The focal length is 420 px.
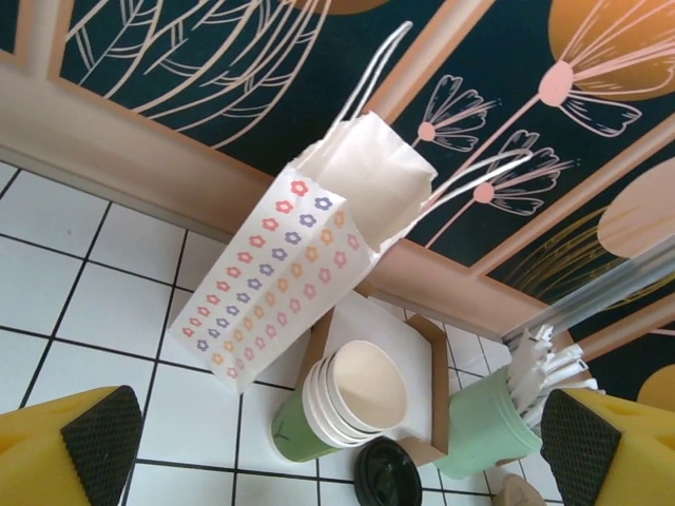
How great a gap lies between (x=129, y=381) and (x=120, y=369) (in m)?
0.01

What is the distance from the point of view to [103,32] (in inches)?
16.63

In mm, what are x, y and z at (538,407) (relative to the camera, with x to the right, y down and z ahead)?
(238, 178, 485)

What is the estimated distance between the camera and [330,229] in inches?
13.49

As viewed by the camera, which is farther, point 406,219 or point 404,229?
point 406,219

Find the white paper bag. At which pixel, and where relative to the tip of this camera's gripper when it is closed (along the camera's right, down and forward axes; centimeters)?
(306, 264), offset (-2.7, -2.7, 27.3)

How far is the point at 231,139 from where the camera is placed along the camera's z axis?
20.63 inches

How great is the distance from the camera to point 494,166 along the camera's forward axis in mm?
584

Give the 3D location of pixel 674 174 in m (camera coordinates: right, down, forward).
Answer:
(0.510, -0.122, 0.622)

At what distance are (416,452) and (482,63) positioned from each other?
18.88 inches

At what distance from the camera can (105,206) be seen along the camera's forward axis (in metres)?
0.52

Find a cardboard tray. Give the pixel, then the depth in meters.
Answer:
[437, 368], 0.648 meters

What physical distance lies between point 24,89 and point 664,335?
100.4 centimetres

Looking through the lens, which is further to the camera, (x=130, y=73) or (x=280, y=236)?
(x=130, y=73)

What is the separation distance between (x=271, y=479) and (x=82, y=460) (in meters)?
0.42

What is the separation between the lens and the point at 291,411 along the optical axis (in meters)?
0.42

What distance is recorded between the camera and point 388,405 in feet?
1.32

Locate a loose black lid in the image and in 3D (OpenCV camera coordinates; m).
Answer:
[389,473], at (0.067, 0.268, 0.509)

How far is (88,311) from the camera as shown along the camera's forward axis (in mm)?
434

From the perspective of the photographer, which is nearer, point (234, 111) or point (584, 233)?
point (234, 111)
